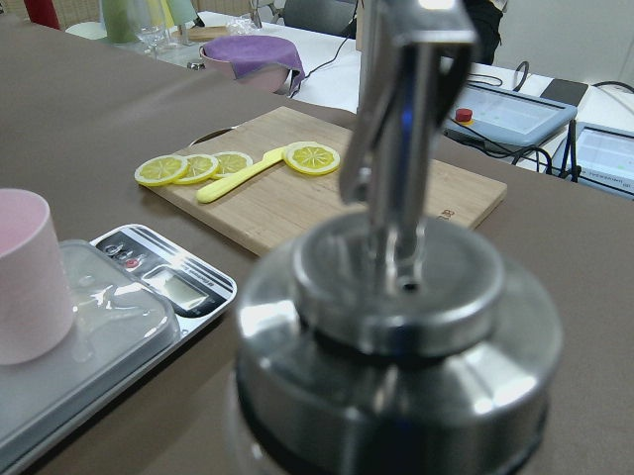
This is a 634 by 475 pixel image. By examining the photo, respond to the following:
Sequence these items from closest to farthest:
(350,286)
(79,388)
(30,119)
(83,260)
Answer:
(350,286) < (79,388) < (83,260) < (30,119)

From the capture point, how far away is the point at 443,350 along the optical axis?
0.491ft

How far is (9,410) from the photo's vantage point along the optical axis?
25.2 cm

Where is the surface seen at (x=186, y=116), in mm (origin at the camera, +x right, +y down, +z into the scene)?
(-190, -173, 661)

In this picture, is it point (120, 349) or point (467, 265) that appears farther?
point (120, 349)

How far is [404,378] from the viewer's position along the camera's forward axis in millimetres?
147

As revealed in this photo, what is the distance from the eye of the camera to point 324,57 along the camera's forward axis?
1218 mm

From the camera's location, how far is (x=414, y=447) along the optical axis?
0.144 meters

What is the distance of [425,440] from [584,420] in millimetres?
204

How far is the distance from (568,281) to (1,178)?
1.966 ft

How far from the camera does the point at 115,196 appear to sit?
493 mm

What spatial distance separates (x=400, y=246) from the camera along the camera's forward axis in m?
0.156

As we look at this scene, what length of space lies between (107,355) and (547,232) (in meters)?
0.394

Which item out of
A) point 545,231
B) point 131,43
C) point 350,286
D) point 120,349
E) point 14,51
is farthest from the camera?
point 131,43

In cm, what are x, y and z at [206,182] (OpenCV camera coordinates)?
(-11.7, -5.6, 48.1)

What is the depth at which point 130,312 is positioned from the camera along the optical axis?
0.310 metres

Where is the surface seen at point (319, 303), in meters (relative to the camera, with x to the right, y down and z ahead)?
(0.000, 0.022, 0.153)

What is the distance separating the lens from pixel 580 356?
0.326 metres

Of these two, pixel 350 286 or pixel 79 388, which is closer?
pixel 350 286

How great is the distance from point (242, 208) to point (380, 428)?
328 mm

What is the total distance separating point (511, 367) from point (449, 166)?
1.233 feet

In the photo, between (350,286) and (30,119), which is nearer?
(350,286)

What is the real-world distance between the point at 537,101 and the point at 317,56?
58.9 centimetres
